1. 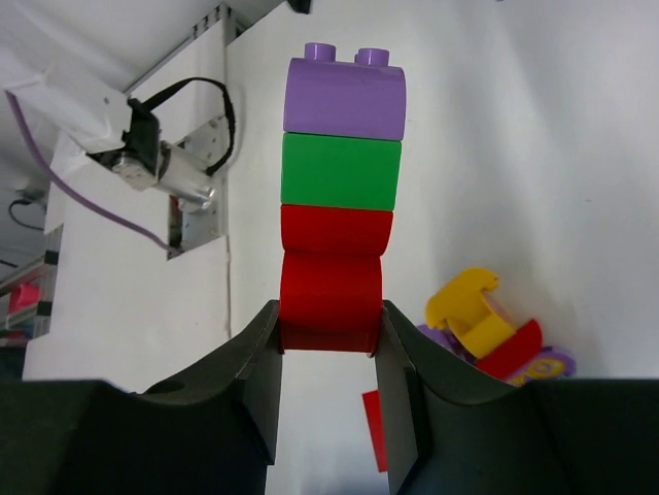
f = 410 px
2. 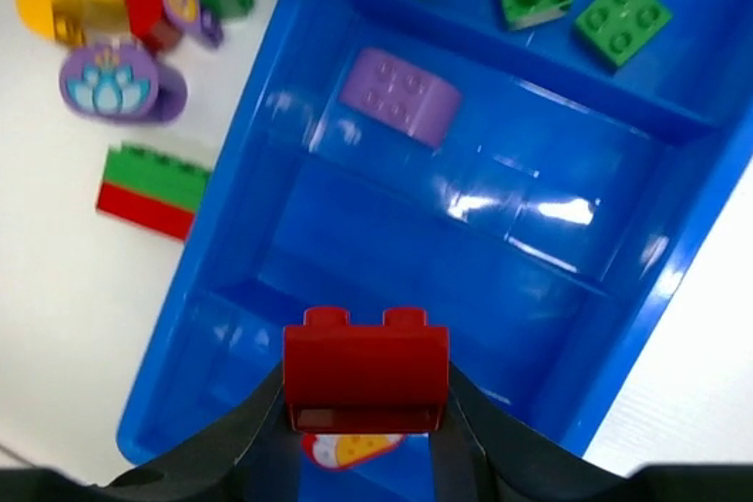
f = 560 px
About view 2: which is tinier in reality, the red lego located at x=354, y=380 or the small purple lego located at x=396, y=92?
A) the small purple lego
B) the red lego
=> B
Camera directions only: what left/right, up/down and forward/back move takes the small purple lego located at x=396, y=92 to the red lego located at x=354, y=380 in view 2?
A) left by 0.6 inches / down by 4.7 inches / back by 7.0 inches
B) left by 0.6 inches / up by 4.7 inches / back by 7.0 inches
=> A
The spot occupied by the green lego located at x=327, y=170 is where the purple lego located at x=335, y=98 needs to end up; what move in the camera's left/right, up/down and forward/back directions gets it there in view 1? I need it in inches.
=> left by 0.1 inches / down by 0.7 inches / forward by 0.2 inches
